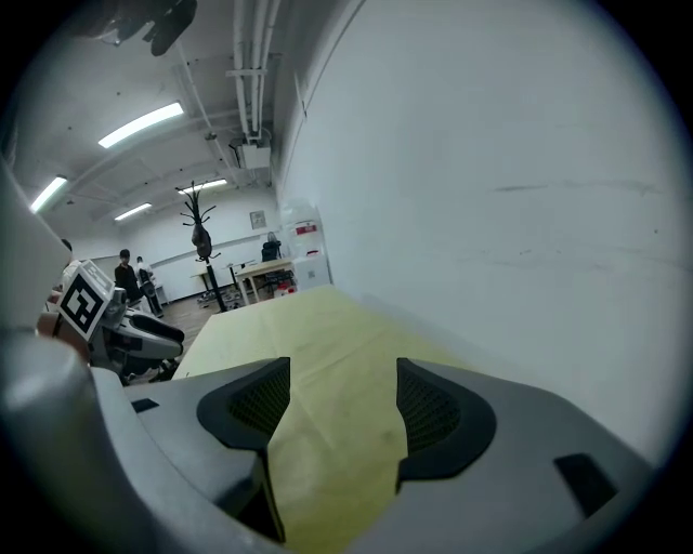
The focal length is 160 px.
Find the cloth. Give the pixel, then the depth in cm. If something is missing from the image, reply 'NOT_FOUND'.
(315, 325), 46.4 centimetres
